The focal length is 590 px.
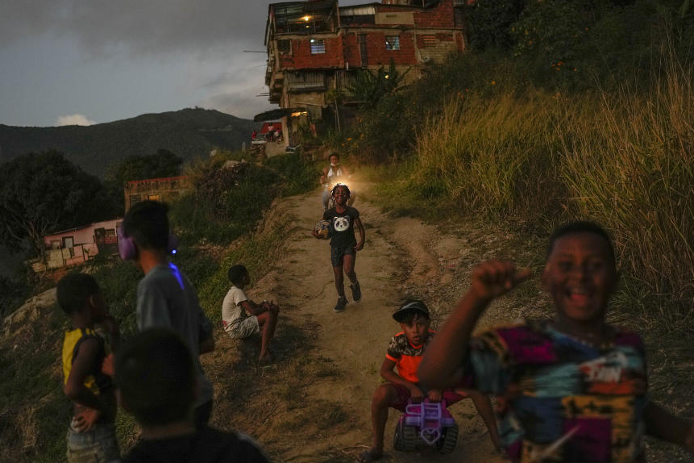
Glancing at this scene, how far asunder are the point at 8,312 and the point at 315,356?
27.7m

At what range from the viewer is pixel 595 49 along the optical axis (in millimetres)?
16612

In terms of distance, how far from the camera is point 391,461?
4.24m

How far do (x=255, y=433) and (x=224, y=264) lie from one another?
11286 mm

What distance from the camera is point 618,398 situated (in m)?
1.59

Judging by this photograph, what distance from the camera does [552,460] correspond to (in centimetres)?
156

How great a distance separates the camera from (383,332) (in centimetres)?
708

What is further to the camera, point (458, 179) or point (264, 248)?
point (264, 248)

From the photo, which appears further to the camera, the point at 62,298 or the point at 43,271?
the point at 43,271

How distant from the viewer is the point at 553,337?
5.28ft

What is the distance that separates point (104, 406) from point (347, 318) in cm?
508

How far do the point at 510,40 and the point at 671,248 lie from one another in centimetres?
2736

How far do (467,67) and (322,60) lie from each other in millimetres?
16761

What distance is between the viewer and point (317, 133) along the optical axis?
27.6m

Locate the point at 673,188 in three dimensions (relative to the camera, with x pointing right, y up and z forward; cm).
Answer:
(296, 39, 527)

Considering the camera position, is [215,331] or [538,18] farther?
[538,18]

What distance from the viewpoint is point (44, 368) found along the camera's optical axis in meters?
18.5

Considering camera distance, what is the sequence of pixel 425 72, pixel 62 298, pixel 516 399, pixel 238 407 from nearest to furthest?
pixel 516 399 → pixel 62 298 → pixel 238 407 → pixel 425 72

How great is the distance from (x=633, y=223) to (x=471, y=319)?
4.92m

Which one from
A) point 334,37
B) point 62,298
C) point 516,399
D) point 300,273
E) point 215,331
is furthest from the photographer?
point 334,37

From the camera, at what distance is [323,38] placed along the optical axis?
126 feet

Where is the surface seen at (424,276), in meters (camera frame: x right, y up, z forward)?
(1.16, -0.67, 8.75)

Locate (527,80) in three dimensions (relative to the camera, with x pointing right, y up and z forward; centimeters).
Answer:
(507, 424, 1639)
